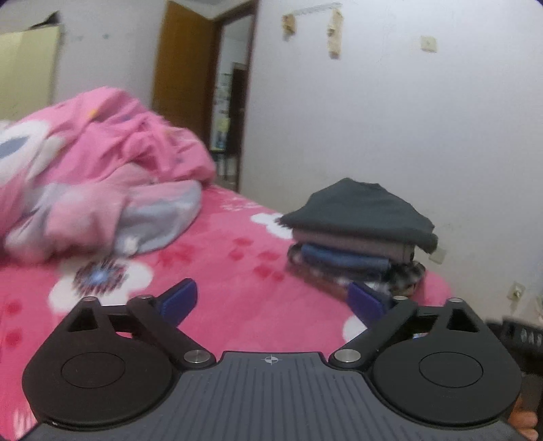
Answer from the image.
Seen from the camera, the white wall at x=407, y=118 lies at a depth of 42.7 inches.
The z-distance from the camera to the door at x=183, y=84 is 83.2 inches.
The range from the camera to pixel x=343, y=281 is 17.3 inches.
Pixel x=351, y=365 sits 2.2 inches from the camera.
From where the picture was taken, pixel x=204, y=199 is about 36.1 inches away.
